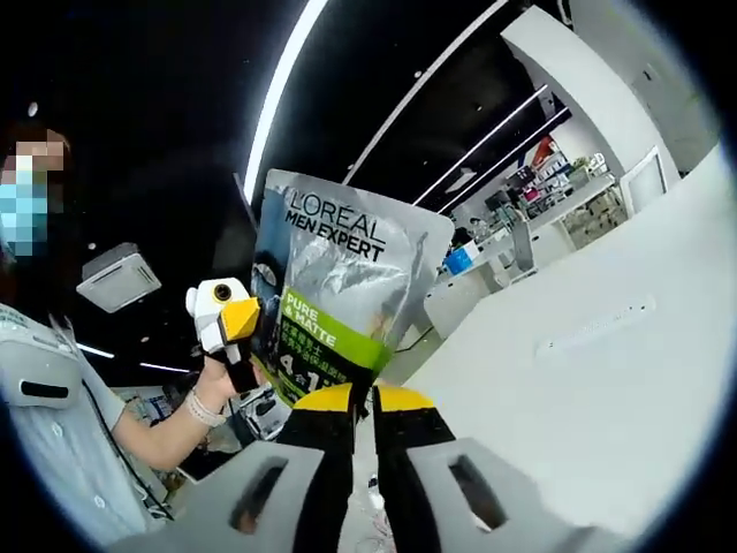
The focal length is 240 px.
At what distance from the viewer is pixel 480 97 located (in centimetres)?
251.5

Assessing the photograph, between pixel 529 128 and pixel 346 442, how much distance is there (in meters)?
6.02

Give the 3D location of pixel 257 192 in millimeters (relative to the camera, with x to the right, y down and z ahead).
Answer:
(-1285, -987, 2552)

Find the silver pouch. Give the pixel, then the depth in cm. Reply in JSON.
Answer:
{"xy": [334, 288], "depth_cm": 11.8}

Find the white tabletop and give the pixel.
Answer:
[599, 380]

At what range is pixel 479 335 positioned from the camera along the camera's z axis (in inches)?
28.43

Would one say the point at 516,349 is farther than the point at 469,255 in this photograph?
No

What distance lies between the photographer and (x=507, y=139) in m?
3.94

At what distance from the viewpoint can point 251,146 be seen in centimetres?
162.1

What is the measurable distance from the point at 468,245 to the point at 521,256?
43.82 inches

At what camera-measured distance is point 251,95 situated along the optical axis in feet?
4.42

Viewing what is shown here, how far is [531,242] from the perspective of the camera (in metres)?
1.56

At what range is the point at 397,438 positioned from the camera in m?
0.07

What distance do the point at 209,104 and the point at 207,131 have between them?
266 mm

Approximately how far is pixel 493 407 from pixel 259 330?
1.367 feet

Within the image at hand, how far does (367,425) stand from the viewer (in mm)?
571

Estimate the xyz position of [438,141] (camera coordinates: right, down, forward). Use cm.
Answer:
(113.9, -213.8, 329.4)

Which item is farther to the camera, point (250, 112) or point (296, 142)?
point (296, 142)
